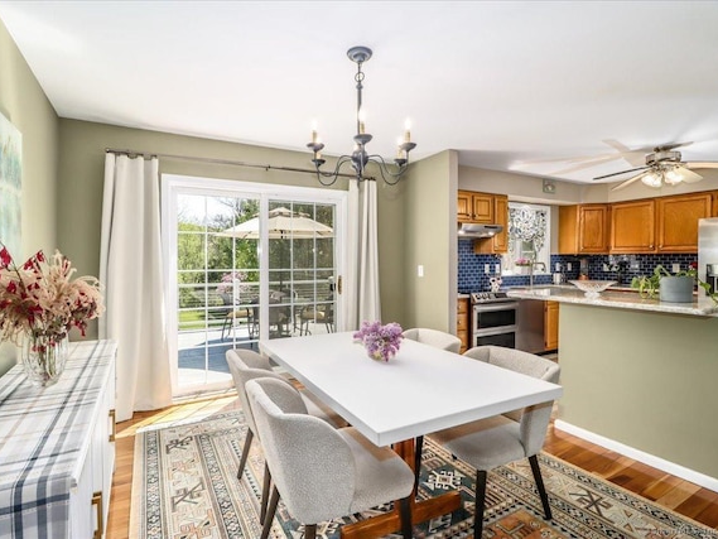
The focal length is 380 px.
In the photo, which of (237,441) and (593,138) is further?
(593,138)

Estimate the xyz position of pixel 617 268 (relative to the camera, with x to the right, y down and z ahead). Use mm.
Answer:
(3921, -20, 5845)

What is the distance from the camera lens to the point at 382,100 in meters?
2.67

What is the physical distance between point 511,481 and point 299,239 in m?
2.80

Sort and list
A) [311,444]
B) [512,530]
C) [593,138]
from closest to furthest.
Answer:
1. [311,444]
2. [512,530]
3. [593,138]

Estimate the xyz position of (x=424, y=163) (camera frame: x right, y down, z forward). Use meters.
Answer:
(0.72, -1.18, 4.22)

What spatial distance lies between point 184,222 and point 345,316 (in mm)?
1855

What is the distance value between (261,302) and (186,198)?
1215 mm

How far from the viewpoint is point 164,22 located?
1.78 m

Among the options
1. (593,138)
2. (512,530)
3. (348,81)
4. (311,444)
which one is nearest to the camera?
(311,444)

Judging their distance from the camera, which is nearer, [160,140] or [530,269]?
[160,140]

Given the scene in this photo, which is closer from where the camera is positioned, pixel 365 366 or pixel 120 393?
pixel 365 366

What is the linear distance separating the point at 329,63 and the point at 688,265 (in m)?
5.68

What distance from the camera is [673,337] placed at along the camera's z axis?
240 centimetres

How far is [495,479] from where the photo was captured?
7.47 feet

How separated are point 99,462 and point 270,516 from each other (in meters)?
0.73

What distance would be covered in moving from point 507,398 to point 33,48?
9.69 ft

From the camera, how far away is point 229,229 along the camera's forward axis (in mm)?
3663

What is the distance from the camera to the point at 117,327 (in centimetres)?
302

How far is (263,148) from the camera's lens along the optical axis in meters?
3.73

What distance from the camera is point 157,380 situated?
3.20 metres

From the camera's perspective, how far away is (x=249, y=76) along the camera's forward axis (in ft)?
7.57

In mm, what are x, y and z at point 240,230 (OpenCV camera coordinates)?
(-1180, -388, 3710)
